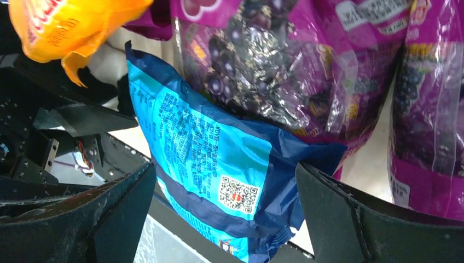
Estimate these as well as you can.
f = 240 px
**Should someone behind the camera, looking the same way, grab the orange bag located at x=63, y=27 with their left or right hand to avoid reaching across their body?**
Left.

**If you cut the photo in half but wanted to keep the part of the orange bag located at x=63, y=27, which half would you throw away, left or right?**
Right.

